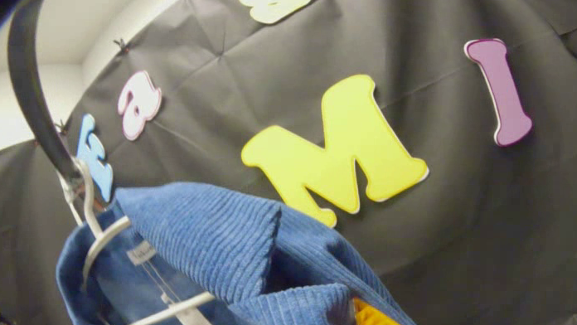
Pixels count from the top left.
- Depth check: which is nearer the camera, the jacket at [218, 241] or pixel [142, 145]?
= jacket at [218, 241]
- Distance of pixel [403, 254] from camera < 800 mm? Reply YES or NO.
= YES
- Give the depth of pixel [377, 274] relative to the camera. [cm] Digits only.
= 54.8
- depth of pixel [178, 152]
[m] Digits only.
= 0.668
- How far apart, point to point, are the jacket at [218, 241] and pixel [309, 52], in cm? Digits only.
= 55.5
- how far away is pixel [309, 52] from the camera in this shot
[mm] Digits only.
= 561
